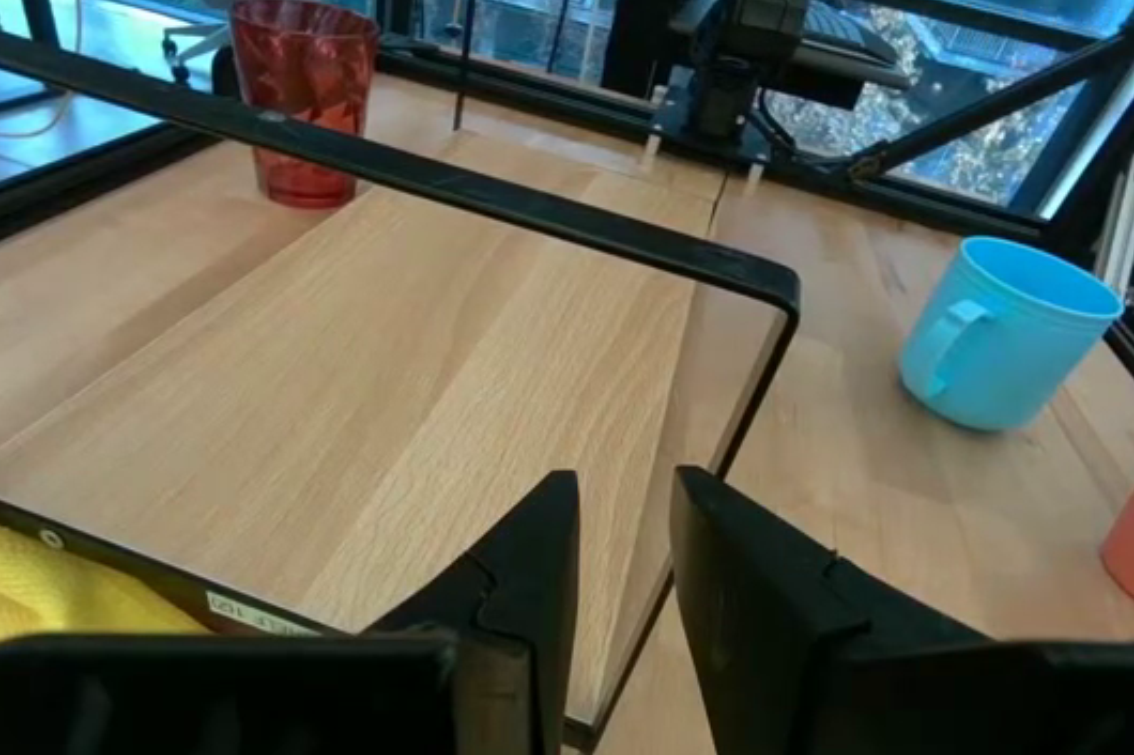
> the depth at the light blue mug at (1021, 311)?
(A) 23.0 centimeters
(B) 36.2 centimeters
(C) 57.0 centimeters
(B)
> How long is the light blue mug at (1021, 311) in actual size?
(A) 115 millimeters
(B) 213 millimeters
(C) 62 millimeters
(A)
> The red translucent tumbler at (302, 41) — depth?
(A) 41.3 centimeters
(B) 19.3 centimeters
(A)
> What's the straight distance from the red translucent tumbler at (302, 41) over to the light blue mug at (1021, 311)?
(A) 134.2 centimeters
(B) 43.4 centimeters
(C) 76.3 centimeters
(B)
